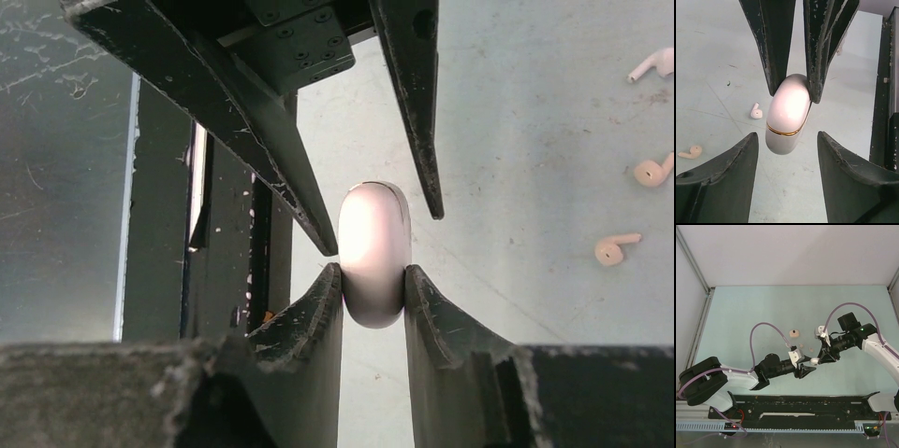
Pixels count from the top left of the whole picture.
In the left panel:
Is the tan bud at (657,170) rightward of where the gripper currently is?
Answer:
Yes.
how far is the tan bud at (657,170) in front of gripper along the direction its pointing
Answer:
11.0 centimetres.
